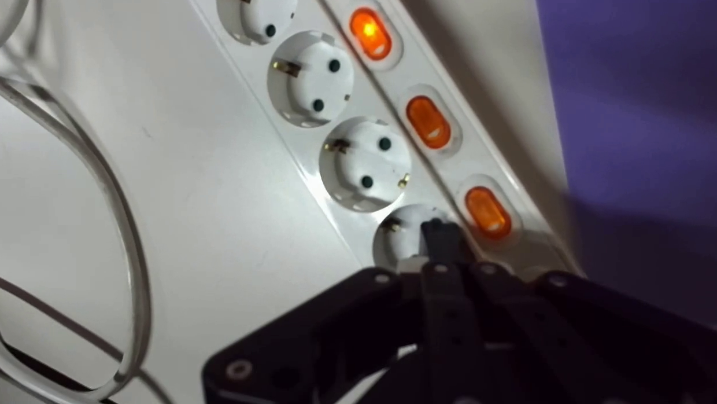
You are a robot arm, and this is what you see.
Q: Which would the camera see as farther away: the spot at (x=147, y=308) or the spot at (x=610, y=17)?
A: the spot at (x=147, y=308)
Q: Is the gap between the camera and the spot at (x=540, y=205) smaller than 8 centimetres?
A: no
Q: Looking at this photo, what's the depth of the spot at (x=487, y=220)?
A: around 17 centimetres
